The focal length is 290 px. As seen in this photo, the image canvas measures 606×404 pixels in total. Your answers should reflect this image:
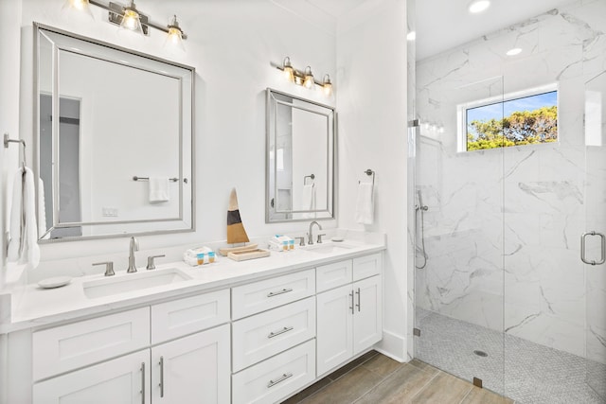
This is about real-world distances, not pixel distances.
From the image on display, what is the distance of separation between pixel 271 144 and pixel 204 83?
24.9 inches

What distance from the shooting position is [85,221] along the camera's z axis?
154 centimetres

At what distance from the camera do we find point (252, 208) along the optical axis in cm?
222

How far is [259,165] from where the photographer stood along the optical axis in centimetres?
224

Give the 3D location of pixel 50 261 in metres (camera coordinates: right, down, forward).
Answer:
(-1.23, 0.29, 1.43)

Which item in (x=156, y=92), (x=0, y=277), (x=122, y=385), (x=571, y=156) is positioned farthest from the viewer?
(x=571, y=156)

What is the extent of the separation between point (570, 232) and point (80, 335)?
3.04 m

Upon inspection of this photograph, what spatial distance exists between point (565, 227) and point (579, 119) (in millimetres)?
787

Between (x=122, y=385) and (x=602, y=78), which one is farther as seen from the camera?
(x=602, y=78)

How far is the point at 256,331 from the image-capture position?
5.13 feet

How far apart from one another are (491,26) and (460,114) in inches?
37.3

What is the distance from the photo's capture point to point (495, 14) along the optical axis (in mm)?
2350

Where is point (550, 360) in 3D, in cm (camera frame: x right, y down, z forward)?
(180, 115, 212)

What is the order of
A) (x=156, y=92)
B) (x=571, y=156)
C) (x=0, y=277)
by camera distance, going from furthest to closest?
(x=571, y=156) → (x=156, y=92) → (x=0, y=277)

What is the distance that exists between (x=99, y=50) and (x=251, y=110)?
0.95 m

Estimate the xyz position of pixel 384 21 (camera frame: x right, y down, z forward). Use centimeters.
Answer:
(67, -147, 239)

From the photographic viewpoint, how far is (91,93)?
1551 millimetres

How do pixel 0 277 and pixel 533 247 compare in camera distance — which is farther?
pixel 533 247

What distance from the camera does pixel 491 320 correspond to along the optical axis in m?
2.15

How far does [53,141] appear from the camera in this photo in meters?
1.46

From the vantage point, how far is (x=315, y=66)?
2662 mm

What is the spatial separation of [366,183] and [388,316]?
110 centimetres

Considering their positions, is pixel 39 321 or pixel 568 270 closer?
pixel 39 321
